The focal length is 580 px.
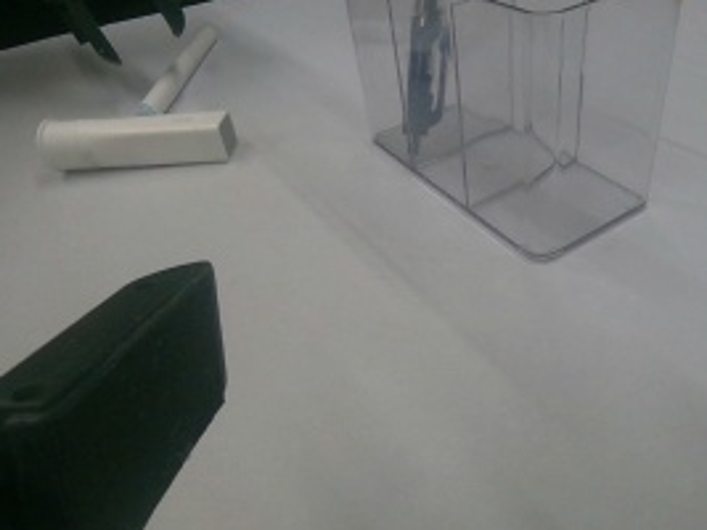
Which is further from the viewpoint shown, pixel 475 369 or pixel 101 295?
pixel 101 295

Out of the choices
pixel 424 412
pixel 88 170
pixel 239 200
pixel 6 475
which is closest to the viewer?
pixel 6 475

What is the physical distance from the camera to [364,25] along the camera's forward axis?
23.3cm

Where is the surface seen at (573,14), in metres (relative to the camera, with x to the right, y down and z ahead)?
(0.058, -0.066, 0.144)

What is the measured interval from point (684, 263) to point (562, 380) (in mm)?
68

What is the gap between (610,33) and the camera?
153 mm

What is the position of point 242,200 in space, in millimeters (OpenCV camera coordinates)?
(-48, -29, 262)

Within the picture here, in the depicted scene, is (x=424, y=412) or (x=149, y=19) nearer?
(x=424, y=412)

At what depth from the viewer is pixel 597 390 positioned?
0.499 ft

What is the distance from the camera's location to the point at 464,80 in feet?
0.60

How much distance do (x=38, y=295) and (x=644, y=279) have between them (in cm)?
22.1

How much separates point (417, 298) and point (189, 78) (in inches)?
10.55

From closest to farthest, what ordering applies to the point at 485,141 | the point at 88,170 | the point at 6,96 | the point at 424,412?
1. the point at 424,412
2. the point at 485,141
3. the point at 88,170
4. the point at 6,96

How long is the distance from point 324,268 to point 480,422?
0.09m

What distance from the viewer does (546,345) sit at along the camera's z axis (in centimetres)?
16.7

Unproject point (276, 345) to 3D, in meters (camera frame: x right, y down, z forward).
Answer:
(-0.024, 0.026, 0.190)

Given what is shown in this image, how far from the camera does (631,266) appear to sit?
18.7 centimetres

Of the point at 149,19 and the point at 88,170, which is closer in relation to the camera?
the point at 88,170

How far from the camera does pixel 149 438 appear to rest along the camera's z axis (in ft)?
0.23

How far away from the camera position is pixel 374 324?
189mm

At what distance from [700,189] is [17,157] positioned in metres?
0.34

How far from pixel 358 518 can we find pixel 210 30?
15.63 inches

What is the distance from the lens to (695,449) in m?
0.13
